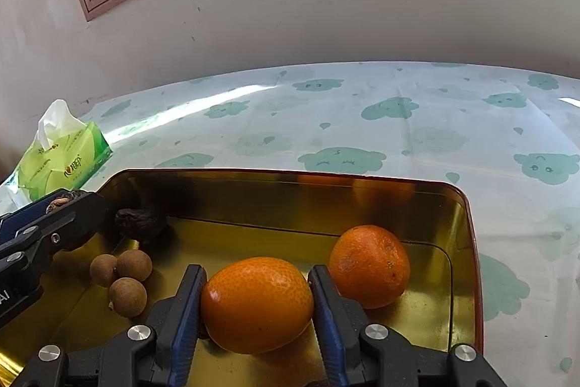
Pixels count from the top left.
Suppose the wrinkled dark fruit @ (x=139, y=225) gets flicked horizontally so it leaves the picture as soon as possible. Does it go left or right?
left
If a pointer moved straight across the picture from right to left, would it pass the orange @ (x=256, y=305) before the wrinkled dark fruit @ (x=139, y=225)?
yes
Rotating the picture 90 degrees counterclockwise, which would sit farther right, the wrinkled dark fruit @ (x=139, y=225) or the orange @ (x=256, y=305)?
the orange
